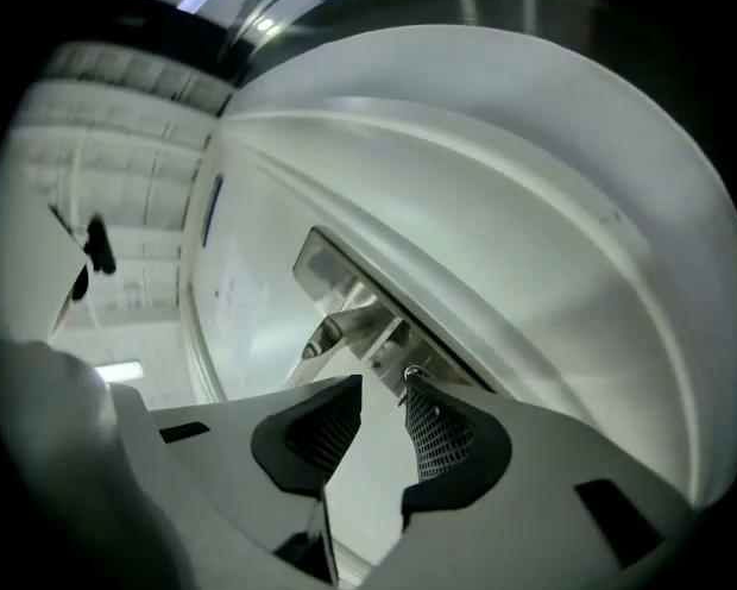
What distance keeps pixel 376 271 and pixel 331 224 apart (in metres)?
0.061

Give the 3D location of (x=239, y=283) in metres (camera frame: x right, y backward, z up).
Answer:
(-0.292, -0.358, 0.024)

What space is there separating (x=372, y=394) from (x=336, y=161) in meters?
0.235

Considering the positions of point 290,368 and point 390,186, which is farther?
point 290,368

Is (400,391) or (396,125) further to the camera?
(400,391)

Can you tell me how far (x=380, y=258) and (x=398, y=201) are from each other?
4.3 centimetres

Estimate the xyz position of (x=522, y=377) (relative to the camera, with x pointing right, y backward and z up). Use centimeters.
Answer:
(9.5, -8.5, -5.2)

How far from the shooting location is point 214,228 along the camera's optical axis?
49.6 cm

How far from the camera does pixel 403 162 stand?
3.98 inches

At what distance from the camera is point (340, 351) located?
0.672ft

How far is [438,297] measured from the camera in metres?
0.111

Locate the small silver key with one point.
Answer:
[413, 371]

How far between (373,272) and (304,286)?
10.3 centimetres

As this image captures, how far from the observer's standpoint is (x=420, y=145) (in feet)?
0.297

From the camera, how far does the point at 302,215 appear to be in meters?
0.227

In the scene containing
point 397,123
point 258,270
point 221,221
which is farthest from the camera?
point 221,221

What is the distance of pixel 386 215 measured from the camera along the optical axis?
121 mm

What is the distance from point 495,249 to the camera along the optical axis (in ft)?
0.274
